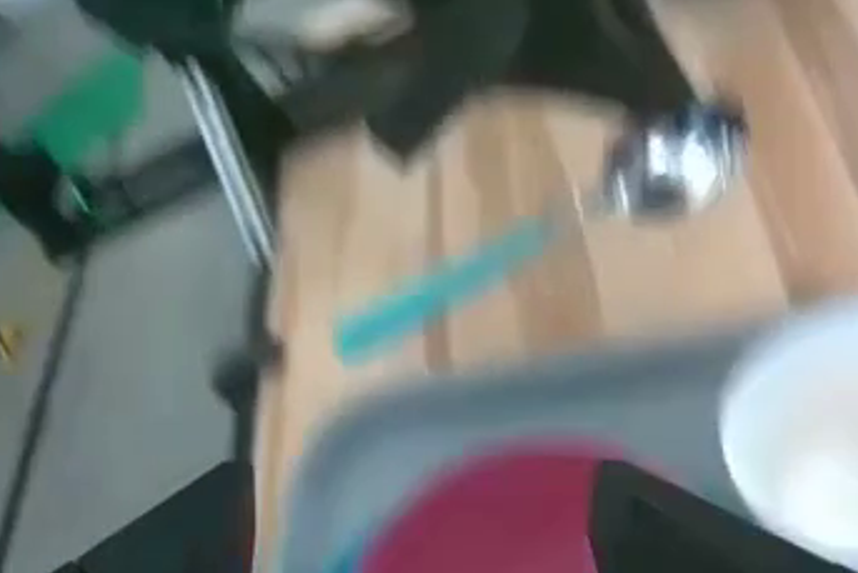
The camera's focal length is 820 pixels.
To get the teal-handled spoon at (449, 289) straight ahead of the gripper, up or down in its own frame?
down
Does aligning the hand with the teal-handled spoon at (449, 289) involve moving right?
yes
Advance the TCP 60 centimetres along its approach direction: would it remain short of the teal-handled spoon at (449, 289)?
no
